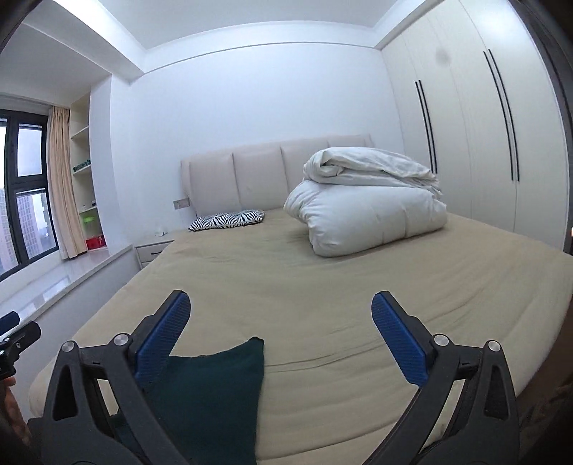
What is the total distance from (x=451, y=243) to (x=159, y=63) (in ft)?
10.43

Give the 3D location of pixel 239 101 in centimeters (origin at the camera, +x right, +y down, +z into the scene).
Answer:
(-45.0, -136.2, 200.8)

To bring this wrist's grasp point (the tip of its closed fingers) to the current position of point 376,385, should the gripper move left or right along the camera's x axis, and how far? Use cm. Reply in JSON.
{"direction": "right", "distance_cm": 17.0}

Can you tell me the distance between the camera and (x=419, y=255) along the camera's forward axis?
801mm

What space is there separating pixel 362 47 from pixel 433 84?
44.37 inches

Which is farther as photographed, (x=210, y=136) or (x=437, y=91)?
(x=210, y=136)

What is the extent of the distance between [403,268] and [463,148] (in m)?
1.42

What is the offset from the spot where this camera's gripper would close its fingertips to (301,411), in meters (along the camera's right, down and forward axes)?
(0.029, 0.264, 0.158)

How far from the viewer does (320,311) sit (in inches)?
23.24

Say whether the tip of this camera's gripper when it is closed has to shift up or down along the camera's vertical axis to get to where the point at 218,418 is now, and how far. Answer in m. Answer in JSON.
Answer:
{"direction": "down", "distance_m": 0.279}

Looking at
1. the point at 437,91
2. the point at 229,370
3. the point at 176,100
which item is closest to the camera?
the point at 229,370

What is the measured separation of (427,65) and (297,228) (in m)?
2.00

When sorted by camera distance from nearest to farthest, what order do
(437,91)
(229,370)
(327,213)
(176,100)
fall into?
1. (229,370)
2. (327,213)
3. (437,91)
4. (176,100)

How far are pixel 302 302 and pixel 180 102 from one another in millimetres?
2376

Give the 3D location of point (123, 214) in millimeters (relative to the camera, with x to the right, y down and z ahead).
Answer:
(-1635, -188, 1861)

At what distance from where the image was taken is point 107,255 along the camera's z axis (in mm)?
1625

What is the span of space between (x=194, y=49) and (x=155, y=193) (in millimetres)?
1757

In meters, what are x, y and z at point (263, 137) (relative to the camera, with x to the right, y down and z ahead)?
(-0.201, -0.962, 2.126)

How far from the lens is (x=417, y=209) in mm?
879

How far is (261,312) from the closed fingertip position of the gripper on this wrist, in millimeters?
537

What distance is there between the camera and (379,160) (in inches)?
37.52

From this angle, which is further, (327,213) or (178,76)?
(178,76)

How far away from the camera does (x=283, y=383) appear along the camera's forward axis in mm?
359

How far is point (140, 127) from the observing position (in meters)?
1.93

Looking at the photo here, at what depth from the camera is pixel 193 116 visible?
6.551ft

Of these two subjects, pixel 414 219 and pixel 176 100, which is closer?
pixel 414 219

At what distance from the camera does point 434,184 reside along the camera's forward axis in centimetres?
100.1
